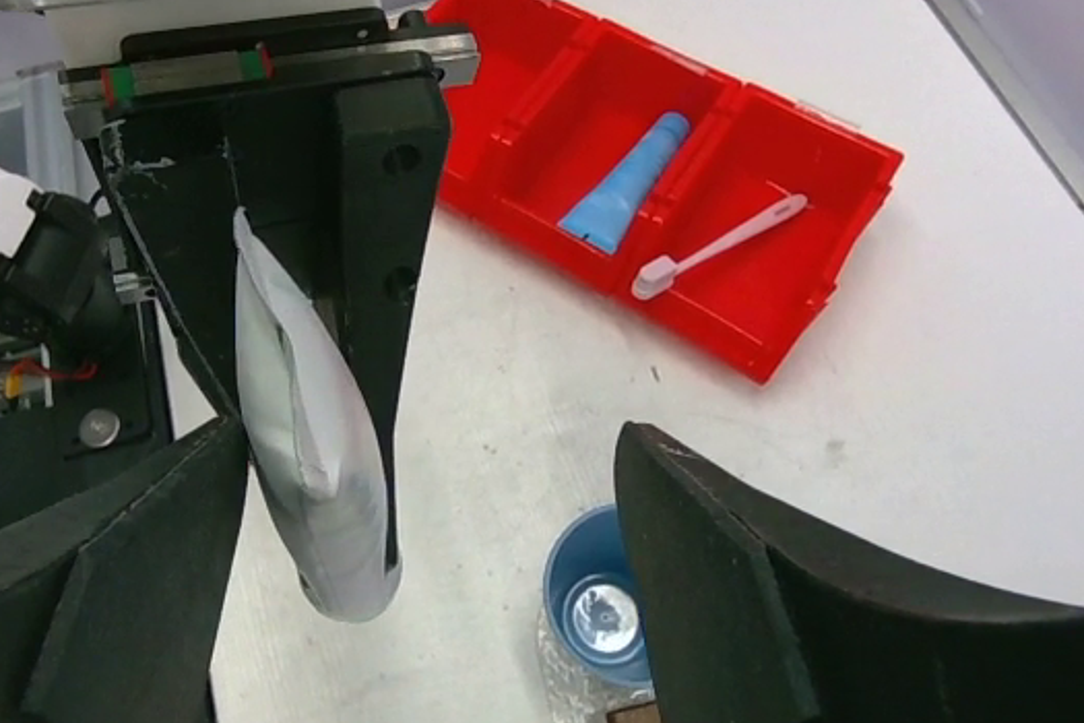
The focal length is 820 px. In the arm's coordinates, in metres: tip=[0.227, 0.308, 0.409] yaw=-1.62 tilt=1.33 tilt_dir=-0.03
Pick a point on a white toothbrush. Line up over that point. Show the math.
White toothbrush: pixel (657, 273)
Going straight down, the gripper lands at: (483, 651)
Offset right in the image ~ 0.122 m
Offset up in the image ~ 0.226 m
Image right, in the arm's axes = (cos(yaw), sin(yaw)) = (cos(-1.62), sin(-1.62)) = (-0.049, -0.999)
Image up, in the arm's axes = (-sin(yaw), cos(yaw)) = (0.999, -0.049)
Move = offset right * image right + offset up * image up = 0.122 * (-0.049, -0.999) + 0.226 * (0.999, -0.049) = (0.220, -0.133) m
New position = tip + move = (0.227, 0.308) + (0.220, -0.133) = (0.447, 0.175) m
Length of the move = sqrt(0.220**2 + (-0.133)**2) = 0.257 m
Lined up to begin with (within 0.02 m)? 0.257 >= 0.02, so no
